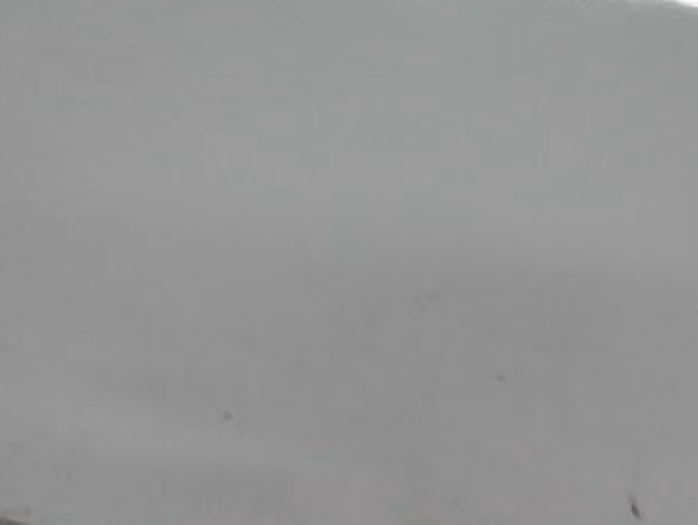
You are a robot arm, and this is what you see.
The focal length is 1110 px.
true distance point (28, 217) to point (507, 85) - 8 cm
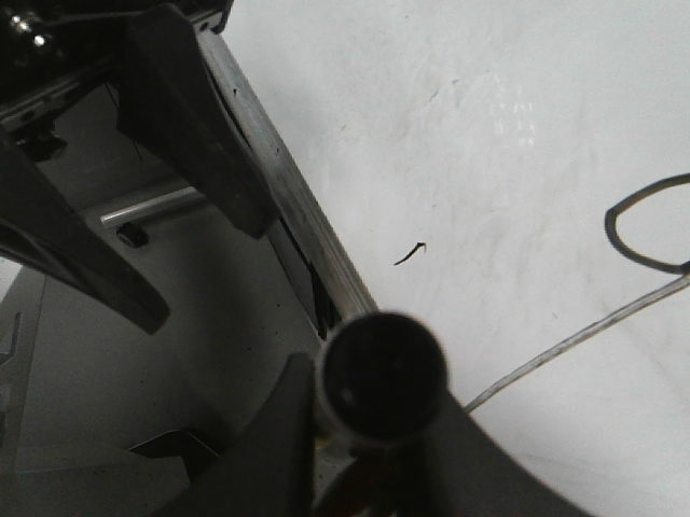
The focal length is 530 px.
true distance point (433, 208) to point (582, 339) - 9 cm
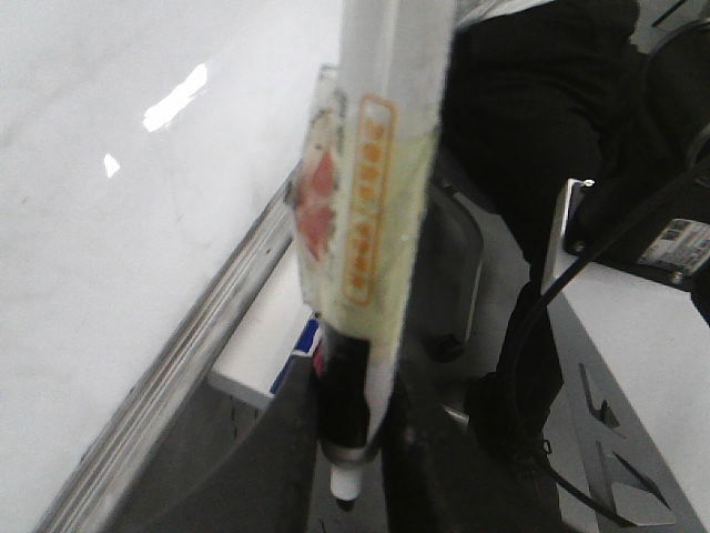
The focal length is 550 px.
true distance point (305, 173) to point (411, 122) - 3 cm
